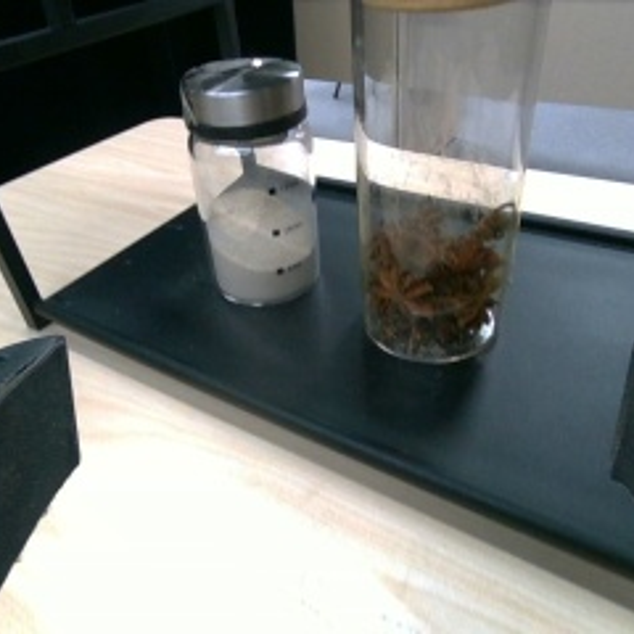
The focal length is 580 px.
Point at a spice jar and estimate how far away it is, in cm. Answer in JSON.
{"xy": [244, 93], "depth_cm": 23.4}
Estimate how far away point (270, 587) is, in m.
0.19
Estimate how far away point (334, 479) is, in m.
0.22
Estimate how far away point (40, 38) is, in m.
0.27
